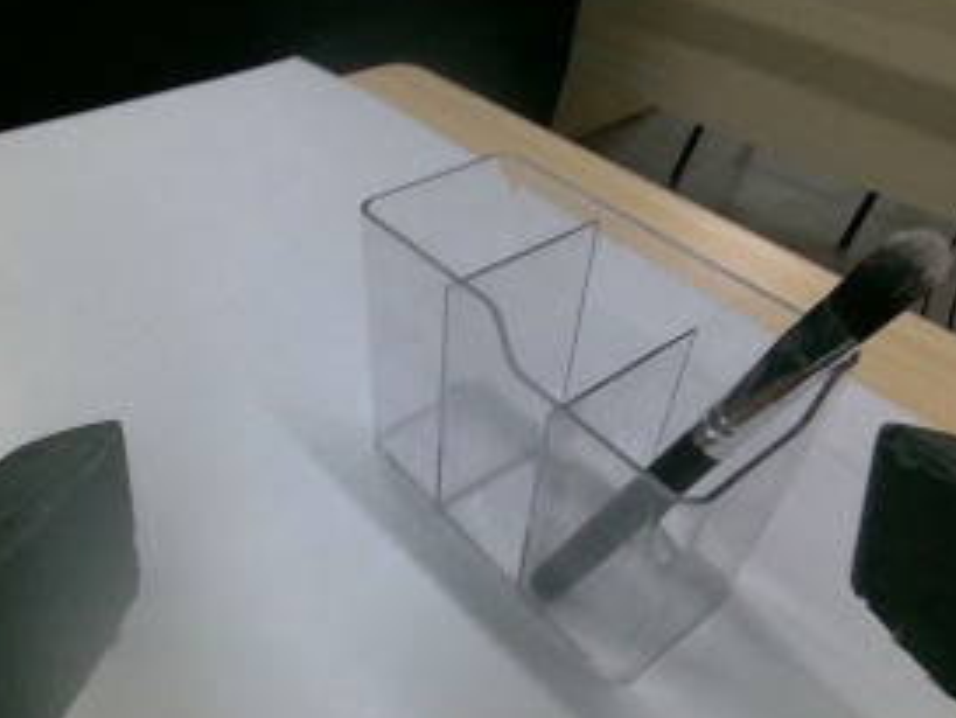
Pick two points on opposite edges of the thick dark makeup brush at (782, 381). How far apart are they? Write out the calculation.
Physical span ≈ 12.9 cm
Opposite edges: (555, 597), (936, 236)
Span in the image = sqrt((936 - 555)^2 + (597 - 236)^2) = 525 px
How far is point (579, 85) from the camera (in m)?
1.805
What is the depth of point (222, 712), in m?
0.214
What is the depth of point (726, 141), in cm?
199.1
